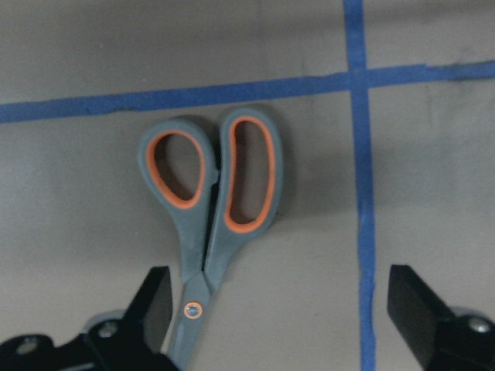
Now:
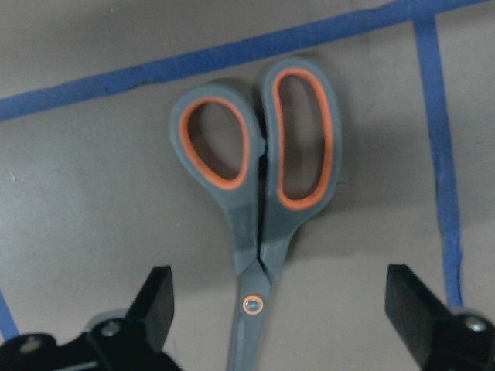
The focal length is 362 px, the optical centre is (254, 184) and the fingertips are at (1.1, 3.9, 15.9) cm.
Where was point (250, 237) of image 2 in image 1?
[197, 252]
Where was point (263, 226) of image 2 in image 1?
[209, 243]
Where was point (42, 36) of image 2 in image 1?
[35, 58]
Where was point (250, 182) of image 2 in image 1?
[202, 204]
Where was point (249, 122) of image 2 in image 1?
[206, 155]
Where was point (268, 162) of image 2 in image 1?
[219, 190]
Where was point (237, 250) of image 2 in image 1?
[184, 261]
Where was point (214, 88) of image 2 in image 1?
[181, 123]
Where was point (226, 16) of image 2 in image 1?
[198, 65]
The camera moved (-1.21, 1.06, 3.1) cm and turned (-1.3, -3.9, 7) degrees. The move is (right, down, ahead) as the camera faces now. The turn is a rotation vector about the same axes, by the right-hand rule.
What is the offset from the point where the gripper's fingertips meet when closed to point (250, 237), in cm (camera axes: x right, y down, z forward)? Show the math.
Match in image 1: (197, 252)
Lens distortion: small
Corrected for the turn = (197, 252) rotated by (1.3, 3.9, -7) degrees = (230, 248)
Parallax in x = 230 - 250 = -20 px
Pixels from centre = 230 - 254 = -24 px
Depth = (focal length * move right - pixels from centre * move ahead) / parallax = (362 * (-1.21) - (-24) * 3.1) / (-20) = (-438.02 - (-74.4)) / (-20) = -363.62 / (-20) = 18.2 cm
Right of the camera = (x - centre x) * depth / focal length = (250 - 254) * 18.2 / 362 = -0.2 cm
Down from the camera = (y - centre y) * depth / focal length = (237 - 184) * 18.2 / 362 = 2.7 cm
Offset = (right, down, depth) - fingertips = (-0.2, 2.7, 18.2) - (1.1, 3.9, 15.9) = (-1.3, -1.2, 2.3) cm
Between the fingers? no
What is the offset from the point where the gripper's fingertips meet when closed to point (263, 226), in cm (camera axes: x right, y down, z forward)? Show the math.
Match in image 1: (209, 243)
Lens distortion: small
Corrected for the turn = (209, 243) rotated by (1.3, 3.9, -7) degrees = (241, 238)
Parallax in x = 241 - 263 = -22 px
Pixels from centre = 241 - 254 = -13 px
Depth = (focal length * move right - pixels from centre * move ahead) / parallax = (362 * (-1.21) - (-13) * 3.1) / (-22) = (-438.02 - (-40.3)) / (-22) = -397.72 / (-22) = 18.1 cm
Right of the camera = (x - centre x) * depth / focal length = (263 - 254) * 18.1 / 362 = 0.5 cm
Down from the camera = (y - centre y) * depth / focal length = (226 - 184) * 18.1 / 362 = 2.1 cm
Offset = (right, down, depth) - fingertips = (0.5, 2.1, 18.1) - (1.1, 3.9, 15.9) = (-0.6, -1.8, 2.2) cm
Between the fingers? no
